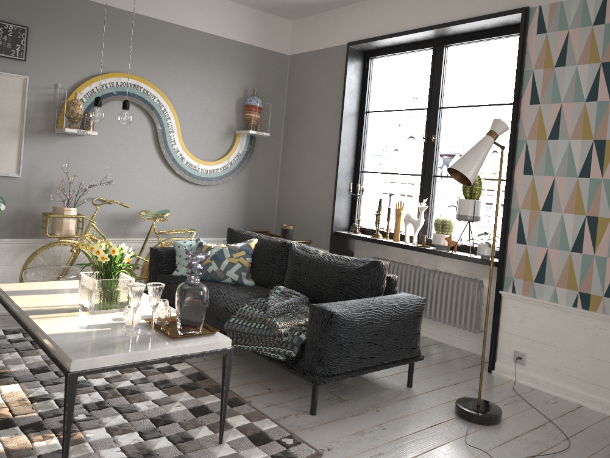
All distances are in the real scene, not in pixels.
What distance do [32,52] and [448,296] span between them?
3900 millimetres

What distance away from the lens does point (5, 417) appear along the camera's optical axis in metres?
2.62

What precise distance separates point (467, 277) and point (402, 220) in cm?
4026

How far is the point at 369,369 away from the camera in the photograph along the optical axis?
3183mm

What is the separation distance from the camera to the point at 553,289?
11.9 ft

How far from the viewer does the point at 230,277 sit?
4.20 m

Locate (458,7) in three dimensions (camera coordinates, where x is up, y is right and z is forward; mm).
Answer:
(1760, 1223, 4182)

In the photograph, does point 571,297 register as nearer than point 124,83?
Yes

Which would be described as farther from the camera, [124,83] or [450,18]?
[124,83]

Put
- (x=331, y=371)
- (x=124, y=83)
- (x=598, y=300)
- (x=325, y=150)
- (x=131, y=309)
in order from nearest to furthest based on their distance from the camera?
(x=131, y=309), (x=331, y=371), (x=598, y=300), (x=124, y=83), (x=325, y=150)

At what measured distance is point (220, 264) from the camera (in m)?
4.23

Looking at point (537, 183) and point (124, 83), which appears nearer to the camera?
point (537, 183)

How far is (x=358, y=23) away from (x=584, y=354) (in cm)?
340

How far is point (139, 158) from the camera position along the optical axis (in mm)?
4910

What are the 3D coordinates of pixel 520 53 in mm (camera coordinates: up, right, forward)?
(1242, 1530, 3756)

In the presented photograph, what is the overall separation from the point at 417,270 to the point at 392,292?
3.87 ft

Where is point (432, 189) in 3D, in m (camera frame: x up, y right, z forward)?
(0.34, 1.10, 4.64)

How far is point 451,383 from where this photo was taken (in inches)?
144

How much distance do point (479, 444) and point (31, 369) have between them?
2.54 meters

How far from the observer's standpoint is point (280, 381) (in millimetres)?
3441

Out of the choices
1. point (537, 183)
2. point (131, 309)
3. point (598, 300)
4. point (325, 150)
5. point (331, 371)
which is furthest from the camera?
point (325, 150)

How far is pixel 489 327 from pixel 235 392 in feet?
7.11

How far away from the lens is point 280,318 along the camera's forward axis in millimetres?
3244
